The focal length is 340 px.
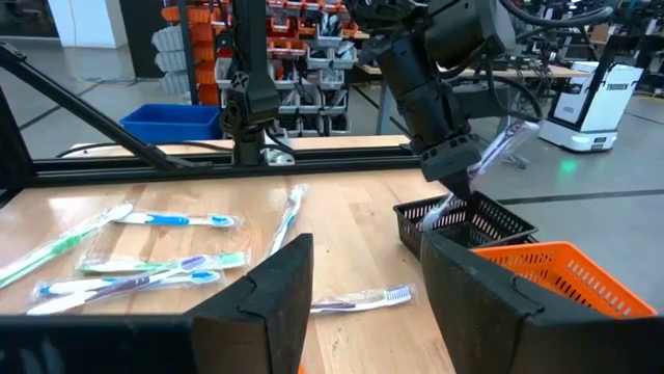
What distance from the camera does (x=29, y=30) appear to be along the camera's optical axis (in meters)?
4.582

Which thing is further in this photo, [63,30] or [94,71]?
[63,30]

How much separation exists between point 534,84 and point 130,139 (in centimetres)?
312.3

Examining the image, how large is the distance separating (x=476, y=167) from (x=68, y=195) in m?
0.605

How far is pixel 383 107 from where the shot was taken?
2.576 meters

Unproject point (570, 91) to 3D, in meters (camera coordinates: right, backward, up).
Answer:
(2.144, -3.005, 0.873)

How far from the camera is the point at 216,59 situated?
210.6 centimetres

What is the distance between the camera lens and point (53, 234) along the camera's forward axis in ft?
1.460

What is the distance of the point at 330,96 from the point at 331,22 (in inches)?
17.70

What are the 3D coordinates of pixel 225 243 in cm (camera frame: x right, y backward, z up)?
(-14.5, -44.9, -7.4)

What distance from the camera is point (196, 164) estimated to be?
0.593 metres

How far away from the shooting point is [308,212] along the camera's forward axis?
52.5cm

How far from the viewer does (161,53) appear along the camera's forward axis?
2.332 meters

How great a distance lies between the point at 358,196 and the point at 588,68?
3.294m

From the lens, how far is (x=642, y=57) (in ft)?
9.234

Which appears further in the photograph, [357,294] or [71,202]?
[71,202]

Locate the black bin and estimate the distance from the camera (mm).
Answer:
(468, 220), 515 mm

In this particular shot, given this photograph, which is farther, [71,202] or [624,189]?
[624,189]
